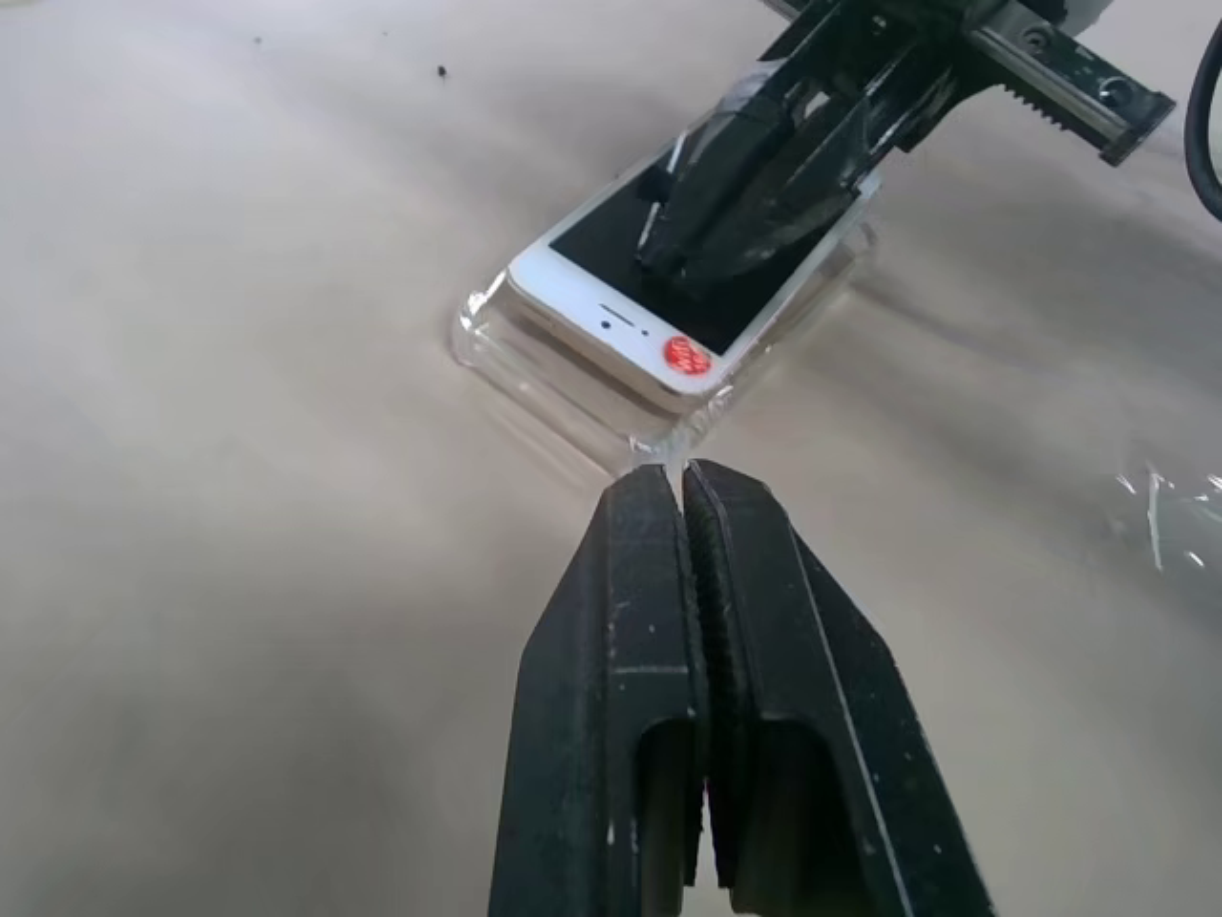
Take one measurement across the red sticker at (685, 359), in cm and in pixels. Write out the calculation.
Real size ~ 1.1 cm
Endpoints: (665, 342), (703, 374)
Size in the image = sqrt((703 - 665)**2 + (374 - 342)**2) = 50 px
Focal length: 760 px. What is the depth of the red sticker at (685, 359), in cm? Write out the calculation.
Distance from the camera = focal length * real size / size in the image = 760 * 1.1 / 50 = 16.7 cm
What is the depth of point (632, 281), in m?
0.17
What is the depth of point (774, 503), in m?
0.08
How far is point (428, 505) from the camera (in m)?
0.14
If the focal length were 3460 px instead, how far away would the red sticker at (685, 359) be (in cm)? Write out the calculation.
Distance from the camera = focal length * real size / size in the image = 3460 * 1.1 / 50 = 76.1 cm
